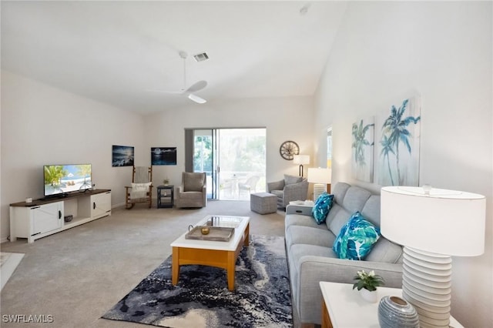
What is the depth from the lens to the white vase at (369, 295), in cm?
121.8
